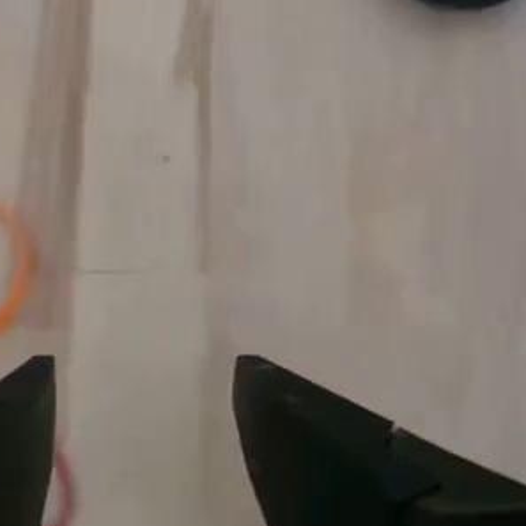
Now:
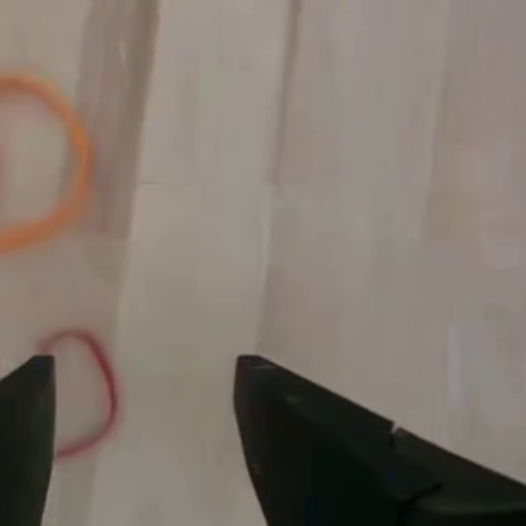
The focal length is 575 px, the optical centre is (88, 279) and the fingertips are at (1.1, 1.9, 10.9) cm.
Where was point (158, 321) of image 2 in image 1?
[107, 410]
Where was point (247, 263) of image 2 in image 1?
[186, 346]
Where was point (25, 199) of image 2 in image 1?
out of view
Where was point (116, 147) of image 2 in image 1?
[55, 244]
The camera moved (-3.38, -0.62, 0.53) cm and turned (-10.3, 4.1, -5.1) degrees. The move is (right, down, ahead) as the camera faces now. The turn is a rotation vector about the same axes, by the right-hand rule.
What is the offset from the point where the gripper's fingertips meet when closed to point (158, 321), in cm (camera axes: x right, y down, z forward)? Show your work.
Match in image 1: (107, 410)
Lens distortion: small
Corrected for the turn = (107, 410) rotated by (10.3, -4.1, 5.1) degrees = (59, 304)
Shift in x = 59 − 158 = -99 px
Pixels from centre = 59 − 88 = -29 px
Depth = (focal length × move right − pixels from centre × move ahead) ÷ shift = (575 × (-3.38) − (-29) × 0.53) ÷ (-99) = (-1943.5 − (-15.37)) ÷ (-99) = -1928.13 ÷ (-99) = 19.5 cm
Right of the camera = (x − centre x) × depth ÷ focal length = (158 − 88) × 19.5 ÷ 575 = 2.4 cm
Down from the camera = (y − centre y) × depth ÷ focal length = (321 − 279) × 19.5 ÷ 575 = 1.4 cm
Offset = (right, down, depth) − fingertips = (2.4, 1.4, 19.5) − (1.1, 1.9, 10.9) = (1.3, -0.5, 8.6) cm
Would closing now pinch that exact spot? no
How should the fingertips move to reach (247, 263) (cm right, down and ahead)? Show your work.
Match in image 1: (186, 346)
Lens distortion: small
Corrected for the turn = (186, 346) rotated by (10.3, -4.1, 5.1) degrees = (142, 249)
Shift in x = 142 − 247 = -105 px
Pixels from centre = 142 − 88 = 54 px
Depth = (focal length × move right − pixels from centre × move ahead) ÷ shift = (575 × (-3.38) − 54 × 0.53) ÷ (-105) = (-1943.5 − 28.62) ÷ (-105) = -1972.12 ÷ (-105) = 18.8 cm
Right of the camera = (x − centre x) × depth ÷ focal length = (247 − 88) × 18.8 ÷ 575 = 5.2 cm
Down from the camera = (y − centre y) × depth ÷ focal length = (263 − 279) × 18.8 ÷ 575 = -0.5 cm
Offset = (right, down, depth) − fingertips = (5.2, -0.5, 18.8) − (1.1, 1.9, 10.9) = (4.1, -2.4, 7.9) cm
Would closing now pinch that exact spot? no
